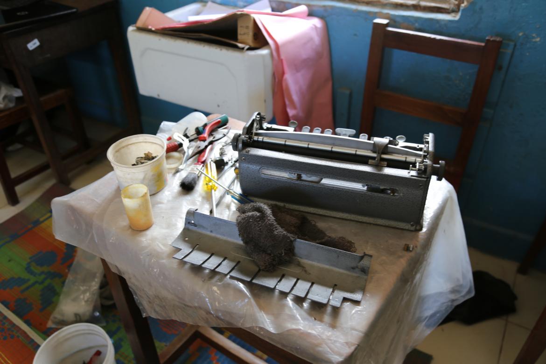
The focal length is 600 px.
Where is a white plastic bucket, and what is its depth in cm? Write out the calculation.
Position in the image: (141, 171)
Edge pixels: (112, 144), (166, 180)
Size in pixels = √((166 − 112)² + (180 − 144)²) = 65 px
Physical size ≈ 12.6 cm
Distance from the camera = focal length × physical size / size in pixels = 600 × 12.6 / 65 = 116.3 cm
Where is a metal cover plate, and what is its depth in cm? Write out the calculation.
Position in the image: (290, 277)
Edge pixels: (176, 238), (364, 286)
Size in pixels = √((364 − 176)² + (286 − 238)²) = 194 px
Physical size ≈ 32.1 cm
Distance from the camera = focal length × physical size / size in pixels = 600 × 32.1 / 194 = 99.3 cm
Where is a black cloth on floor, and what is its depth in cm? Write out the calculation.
Position in the image: (484, 300)
Edge pixels: (440, 324), (509, 287)
Size in pixels = √((509 − 440)² + (324 − 287)²) = 78 px
Physical size ≈ 21.7 cm
Distance from the camera = focal length × physical size / size in pixels = 600 × 21.7 / 78 = 166.9 cm
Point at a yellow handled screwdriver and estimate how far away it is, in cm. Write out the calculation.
Position in the image: (211, 185)
Edge pixels: (209, 160), (214, 216)
Size in pixels = √((214 − 209)² + (216 − 160)²) = 56 px
Physical size ≈ 10.9 cm
Distance from the camera = focal length × physical size / size in pixels = 600 × 10.9 / 56 = 116.8 cm
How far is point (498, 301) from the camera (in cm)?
166.3
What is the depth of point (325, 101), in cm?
181.4
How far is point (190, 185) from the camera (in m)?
1.166
